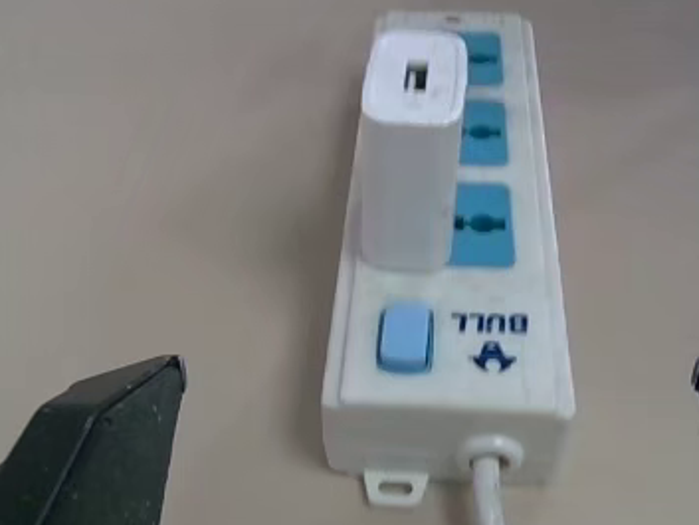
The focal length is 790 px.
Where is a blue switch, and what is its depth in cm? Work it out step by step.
Position in the image: (404, 353)
Edge pixels: (378, 335), (431, 339)
Apparent size = sqrt((431 - 378)^2 + (339 - 335)^2) = 53 px
Real size: about 1.2 cm
Distance from the camera = focal length * real size / apparent size = 790 * 1.2 / 53 = 17.9 cm
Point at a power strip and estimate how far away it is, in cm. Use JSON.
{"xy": [448, 373], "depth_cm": 17.6}
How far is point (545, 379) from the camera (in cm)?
17.4
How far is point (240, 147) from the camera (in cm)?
27.4
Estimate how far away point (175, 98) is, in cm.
29.3
